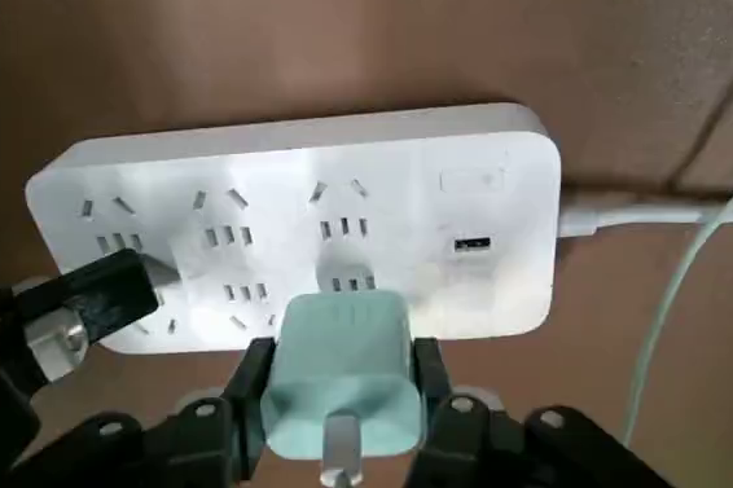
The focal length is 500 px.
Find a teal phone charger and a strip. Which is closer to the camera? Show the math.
Teal phone charger: pixel (341, 365), depth: about 13.0 cm
Strip: pixel (297, 193), depth: about 16.8 cm
Depths: 13.0 < 16.8
Closer to the camera: teal phone charger
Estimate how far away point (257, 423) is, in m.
0.124
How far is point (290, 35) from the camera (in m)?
0.171
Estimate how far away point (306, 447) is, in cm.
13.3
